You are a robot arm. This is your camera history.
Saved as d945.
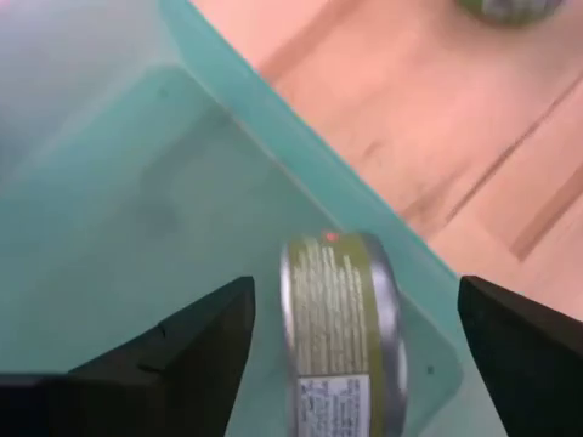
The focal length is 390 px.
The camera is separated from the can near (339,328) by 115 millimeters.
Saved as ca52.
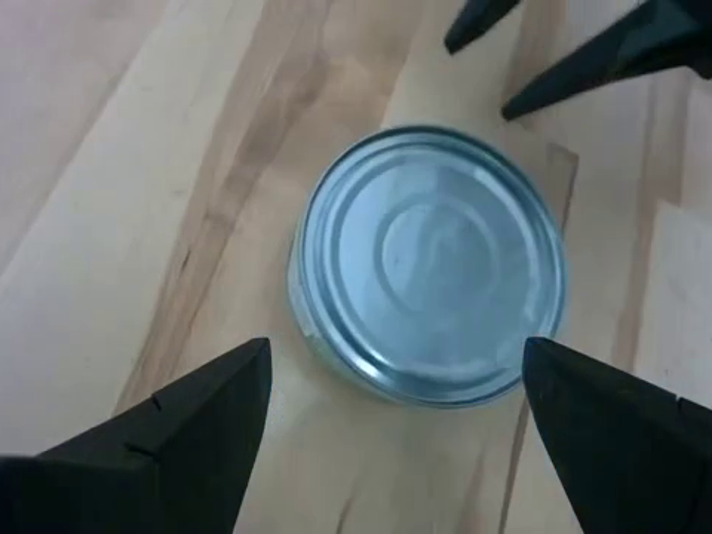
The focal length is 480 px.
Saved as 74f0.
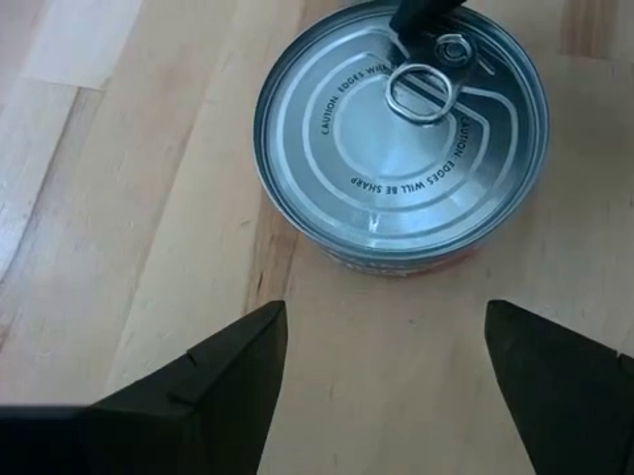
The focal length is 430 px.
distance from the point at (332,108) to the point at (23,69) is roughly 155 millimeters
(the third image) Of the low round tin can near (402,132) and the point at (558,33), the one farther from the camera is the point at (558,33).
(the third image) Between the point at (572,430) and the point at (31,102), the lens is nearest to the point at (572,430).
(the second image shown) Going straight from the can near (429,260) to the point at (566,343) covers 84 millimeters.
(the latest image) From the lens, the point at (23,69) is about 196 millimeters away.
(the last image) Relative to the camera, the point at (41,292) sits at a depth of 166 millimeters.
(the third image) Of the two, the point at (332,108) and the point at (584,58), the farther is the point at (584,58).
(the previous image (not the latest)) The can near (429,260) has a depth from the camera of 137 millimeters.
